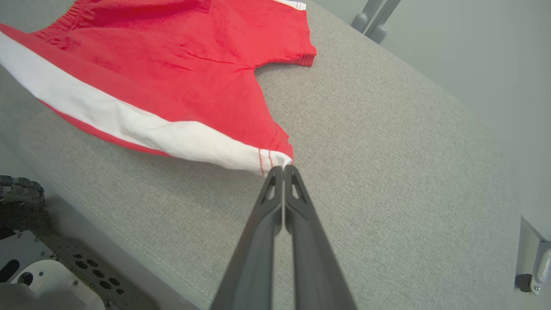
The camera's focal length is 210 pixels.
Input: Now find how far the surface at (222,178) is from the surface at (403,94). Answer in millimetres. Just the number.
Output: 324
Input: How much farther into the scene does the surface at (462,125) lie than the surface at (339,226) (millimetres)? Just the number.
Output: 112
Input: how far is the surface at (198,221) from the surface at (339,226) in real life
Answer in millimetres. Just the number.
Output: 162
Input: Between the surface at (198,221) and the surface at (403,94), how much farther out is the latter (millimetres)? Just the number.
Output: 122
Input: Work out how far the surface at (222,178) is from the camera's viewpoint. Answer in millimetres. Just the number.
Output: 246
